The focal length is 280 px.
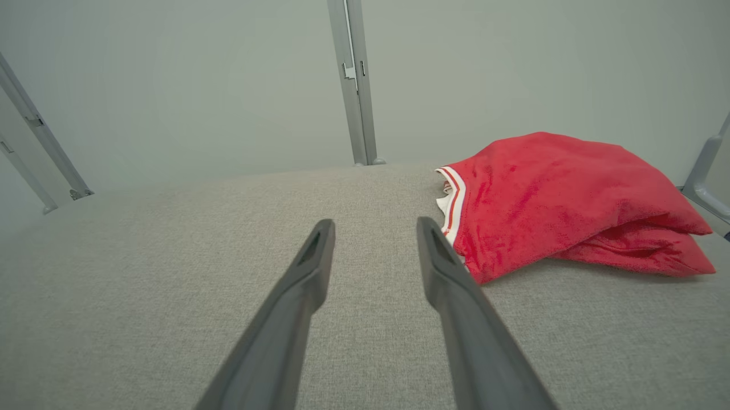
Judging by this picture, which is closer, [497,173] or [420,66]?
[497,173]

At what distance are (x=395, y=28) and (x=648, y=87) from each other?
0.638 meters

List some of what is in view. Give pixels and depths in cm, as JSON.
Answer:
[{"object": "garment", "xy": [558, 193], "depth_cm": 24.9}]

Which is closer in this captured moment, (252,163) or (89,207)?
(89,207)

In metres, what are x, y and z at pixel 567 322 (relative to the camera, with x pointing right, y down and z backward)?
(0.152, 0.089, -0.205)

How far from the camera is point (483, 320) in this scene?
0.233ft

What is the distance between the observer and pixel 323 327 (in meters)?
0.223

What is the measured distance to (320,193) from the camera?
40.2cm

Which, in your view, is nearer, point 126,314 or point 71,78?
point 126,314

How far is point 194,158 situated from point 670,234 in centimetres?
99.2

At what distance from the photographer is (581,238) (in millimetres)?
224

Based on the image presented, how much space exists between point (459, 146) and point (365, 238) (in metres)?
0.571

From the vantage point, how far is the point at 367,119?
75.0 cm

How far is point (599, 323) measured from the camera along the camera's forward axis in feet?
0.659

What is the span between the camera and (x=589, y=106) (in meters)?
0.690

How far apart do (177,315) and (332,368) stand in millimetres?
156

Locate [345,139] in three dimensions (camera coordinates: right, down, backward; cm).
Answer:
(-5.1, -17.6, -77.5)

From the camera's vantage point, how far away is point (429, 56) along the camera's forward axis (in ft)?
2.169
